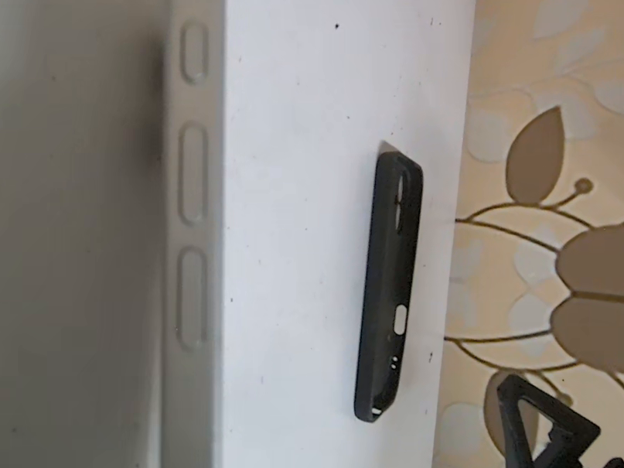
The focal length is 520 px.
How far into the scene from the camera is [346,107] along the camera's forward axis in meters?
0.255

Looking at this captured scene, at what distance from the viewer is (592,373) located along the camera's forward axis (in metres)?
0.670

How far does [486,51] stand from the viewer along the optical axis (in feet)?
2.384

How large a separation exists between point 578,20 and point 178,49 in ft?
2.437

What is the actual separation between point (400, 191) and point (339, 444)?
144 millimetres

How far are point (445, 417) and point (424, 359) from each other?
22.2 centimetres

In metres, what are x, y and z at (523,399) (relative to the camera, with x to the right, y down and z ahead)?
(0.125, 0.096, 0.356)

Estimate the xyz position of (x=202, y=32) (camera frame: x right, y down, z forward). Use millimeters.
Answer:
(-13, -22, 61)

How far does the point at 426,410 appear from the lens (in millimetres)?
570

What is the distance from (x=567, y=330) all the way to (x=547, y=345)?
0.086 ft

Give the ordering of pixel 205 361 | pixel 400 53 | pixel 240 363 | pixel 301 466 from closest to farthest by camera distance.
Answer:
pixel 205 361 < pixel 240 363 < pixel 301 466 < pixel 400 53

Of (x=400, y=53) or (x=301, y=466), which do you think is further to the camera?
(x=400, y=53)

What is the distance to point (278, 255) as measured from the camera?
0.194 metres

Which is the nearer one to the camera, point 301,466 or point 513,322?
point 301,466

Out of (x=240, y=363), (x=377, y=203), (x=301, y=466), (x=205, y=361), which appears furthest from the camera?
(x=377, y=203)

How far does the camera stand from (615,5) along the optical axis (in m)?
0.687

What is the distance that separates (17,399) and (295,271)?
0.441 ft

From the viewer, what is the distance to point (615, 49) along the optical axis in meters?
0.685

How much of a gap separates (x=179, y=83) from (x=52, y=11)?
47mm

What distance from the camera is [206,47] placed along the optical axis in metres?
0.061

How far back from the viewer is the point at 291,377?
0.216m

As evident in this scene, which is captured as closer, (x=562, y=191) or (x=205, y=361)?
(x=205, y=361)

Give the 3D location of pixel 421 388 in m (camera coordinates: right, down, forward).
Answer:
(0.099, 0.140, 0.533)
